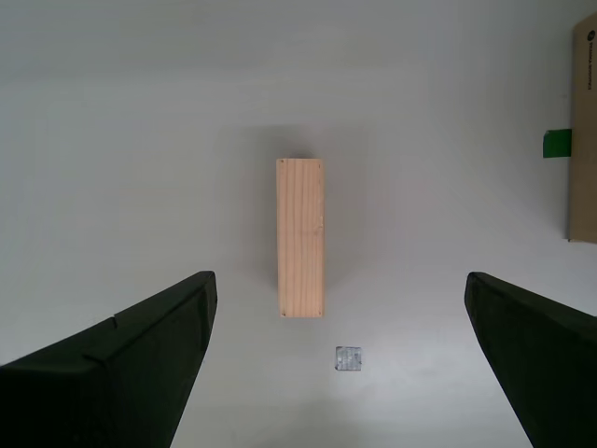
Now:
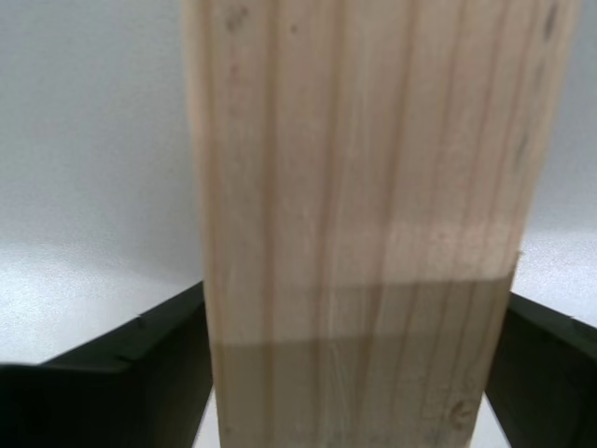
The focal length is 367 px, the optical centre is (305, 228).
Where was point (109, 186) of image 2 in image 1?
[232, 203]
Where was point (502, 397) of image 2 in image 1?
on the gripper
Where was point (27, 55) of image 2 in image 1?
[214, 166]
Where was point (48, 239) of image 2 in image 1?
[209, 221]
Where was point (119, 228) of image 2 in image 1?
[233, 216]
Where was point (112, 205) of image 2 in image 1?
[232, 209]
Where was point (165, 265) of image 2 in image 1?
[247, 229]
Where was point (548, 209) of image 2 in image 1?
[370, 206]
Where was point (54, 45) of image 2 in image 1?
[222, 163]
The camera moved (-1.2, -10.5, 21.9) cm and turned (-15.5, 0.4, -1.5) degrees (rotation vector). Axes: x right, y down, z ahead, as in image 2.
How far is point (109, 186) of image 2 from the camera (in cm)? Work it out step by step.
In image 1: (232, 203)
Lens distortion: small
Without the rotation = (232, 203) rotated by (15.5, -0.4, 1.5) degrees = (227, 97)
Disparity in x = 227 - 109 = 118 px
Pixels from centre = 227 - 305 = -78 px
Depth = (focal length * move right - pixels from centre * move ahead) / disparity = (367 * (-1.2) - (-78) * 21.9) / 118 = (-440.4 - (-1708.2)) / 118 = 1267.8 / 118 = 10.7 cm
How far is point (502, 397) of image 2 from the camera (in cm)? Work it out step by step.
In image 1: it moves with the camera, so can't triangulate
Depth ≈ 8.2 cm
